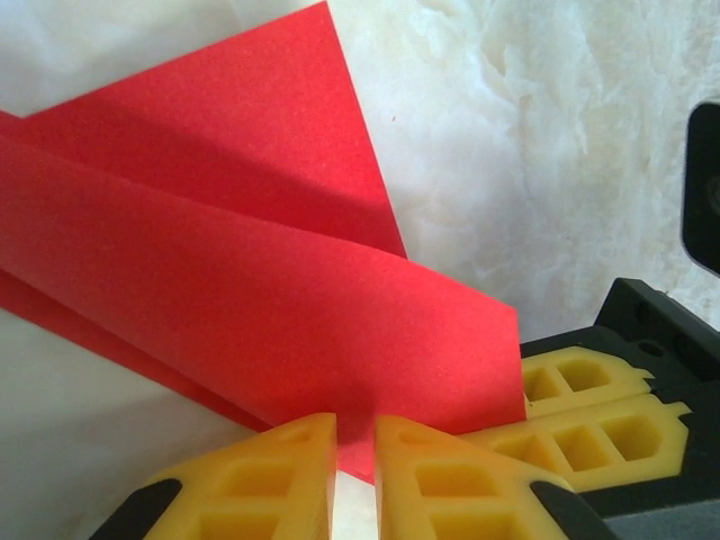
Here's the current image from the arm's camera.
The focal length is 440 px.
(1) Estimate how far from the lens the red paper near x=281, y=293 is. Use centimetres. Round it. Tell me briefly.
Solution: The distance from the camera to the red paper near x=281, y=293 is 8 cm.
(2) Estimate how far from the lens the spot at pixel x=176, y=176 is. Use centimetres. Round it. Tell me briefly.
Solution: The distance from the camera to the spot at pixel x=176, y=176 is 7 cm.
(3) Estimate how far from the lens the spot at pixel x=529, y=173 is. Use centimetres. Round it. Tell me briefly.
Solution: The distance from the camera to the spot at pixel x=529, y=173 is 15 cm.
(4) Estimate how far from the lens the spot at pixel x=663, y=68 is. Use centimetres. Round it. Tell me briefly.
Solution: The distance from the camera to the spot at pixel x=663, y=68 is 24 cm.
